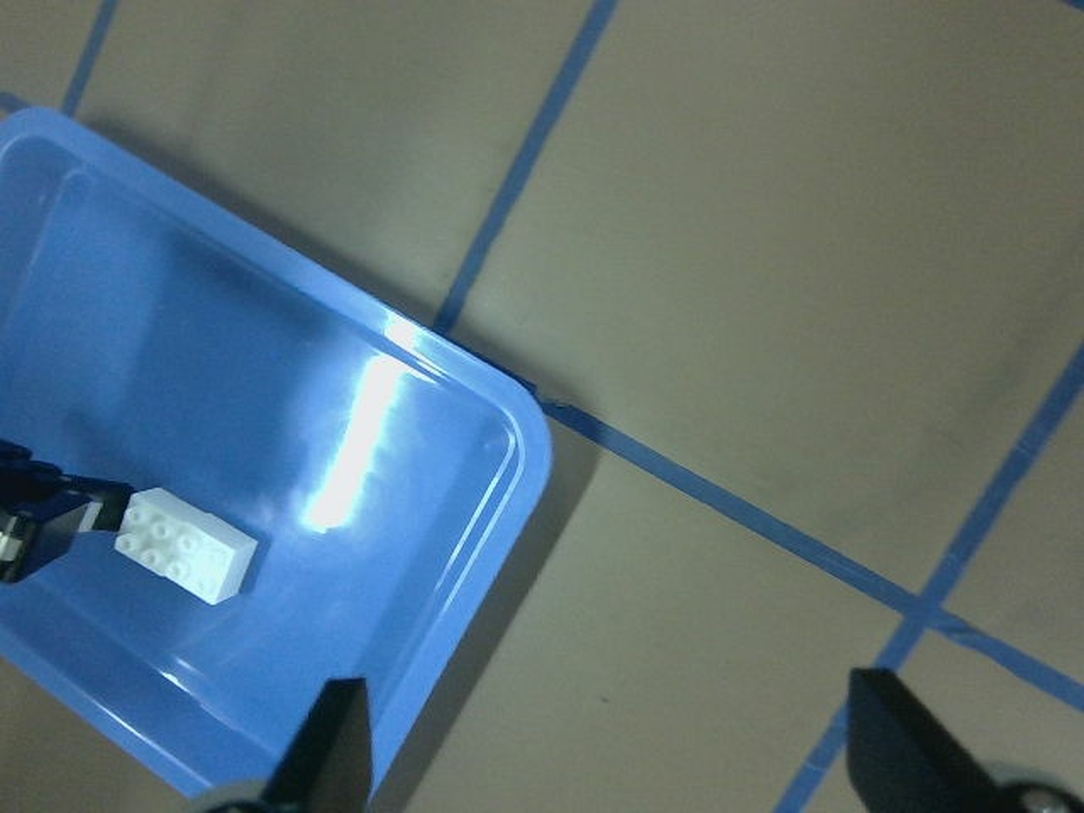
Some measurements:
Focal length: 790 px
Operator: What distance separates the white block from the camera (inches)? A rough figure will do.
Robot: 15 inches
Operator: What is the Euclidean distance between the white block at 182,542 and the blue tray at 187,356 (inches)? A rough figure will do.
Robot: 4 inches
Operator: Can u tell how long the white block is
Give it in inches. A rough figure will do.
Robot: 3 inches
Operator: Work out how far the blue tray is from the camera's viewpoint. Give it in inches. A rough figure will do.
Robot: 16 inches
